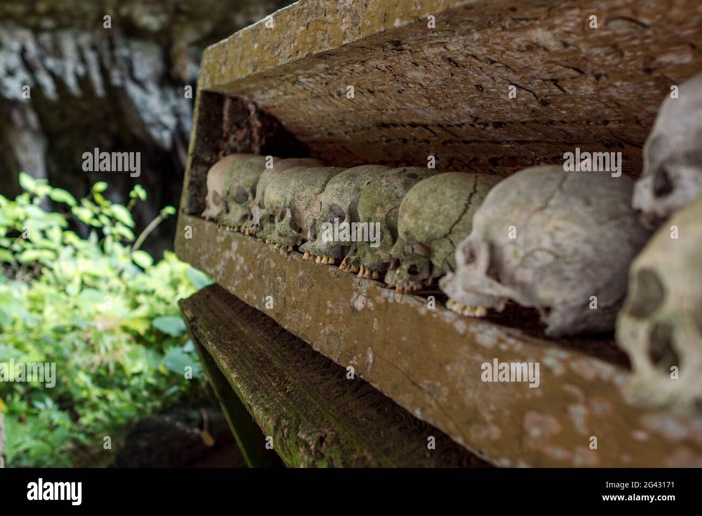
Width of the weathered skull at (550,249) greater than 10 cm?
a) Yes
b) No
a
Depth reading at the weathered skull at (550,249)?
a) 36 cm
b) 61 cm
b
